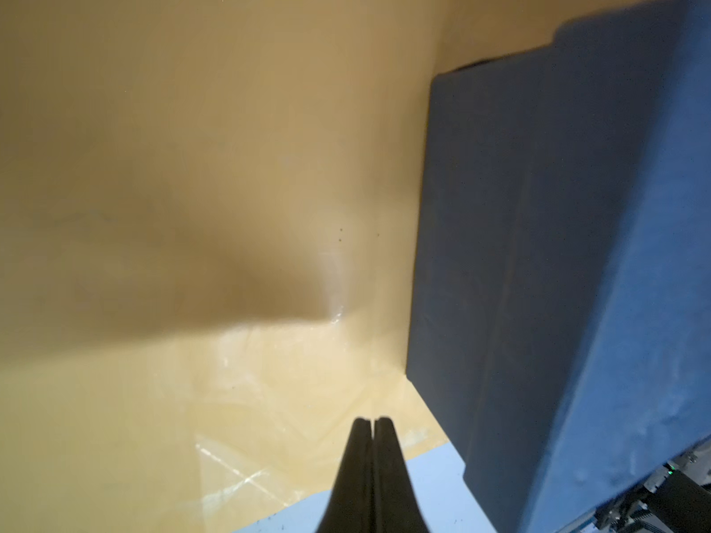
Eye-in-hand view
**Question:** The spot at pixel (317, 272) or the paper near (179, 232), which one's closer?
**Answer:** the paper near (179, 232)

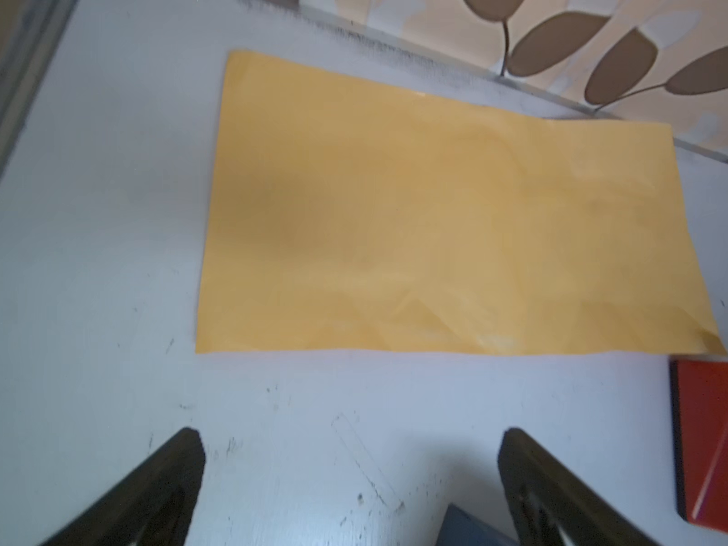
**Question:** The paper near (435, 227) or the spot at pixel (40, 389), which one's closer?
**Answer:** the spot at pixel (40, 389)

